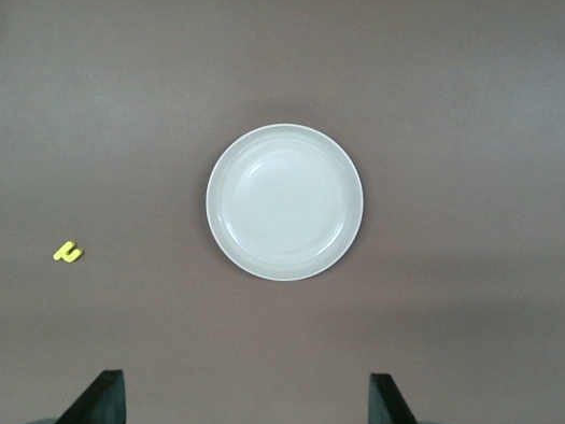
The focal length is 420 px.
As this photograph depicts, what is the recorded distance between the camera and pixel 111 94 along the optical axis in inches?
21.09

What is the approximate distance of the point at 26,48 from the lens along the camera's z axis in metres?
0.53

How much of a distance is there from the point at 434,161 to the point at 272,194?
213 mm

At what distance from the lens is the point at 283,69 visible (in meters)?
0.53

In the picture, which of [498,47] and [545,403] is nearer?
[498,47]

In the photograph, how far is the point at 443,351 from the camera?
0.57m

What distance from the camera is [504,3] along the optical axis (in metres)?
0.52

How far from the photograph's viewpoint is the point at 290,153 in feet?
1.77

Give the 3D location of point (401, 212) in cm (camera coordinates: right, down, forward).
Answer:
(15.7, 0.1, 55.1)

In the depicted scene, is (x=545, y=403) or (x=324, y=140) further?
(x=545, y=403)

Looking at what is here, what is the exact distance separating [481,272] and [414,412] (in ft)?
0.73

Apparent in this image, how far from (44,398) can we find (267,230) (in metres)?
0.41

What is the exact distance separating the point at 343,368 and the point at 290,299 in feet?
0.41

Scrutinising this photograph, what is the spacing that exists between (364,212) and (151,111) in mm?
306

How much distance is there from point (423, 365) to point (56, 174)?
0.56 m

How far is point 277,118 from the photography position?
53.9 centimetres

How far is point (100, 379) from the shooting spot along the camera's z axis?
0.14 m

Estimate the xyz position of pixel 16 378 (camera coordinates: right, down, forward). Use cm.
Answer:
(-38.5, 24.0, 58.2)

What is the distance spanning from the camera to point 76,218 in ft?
1.82

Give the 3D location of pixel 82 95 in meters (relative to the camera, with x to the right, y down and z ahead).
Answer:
(-0.257, -0.150, 0.536)

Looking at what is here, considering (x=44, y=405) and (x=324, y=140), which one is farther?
(x=44, y=405)
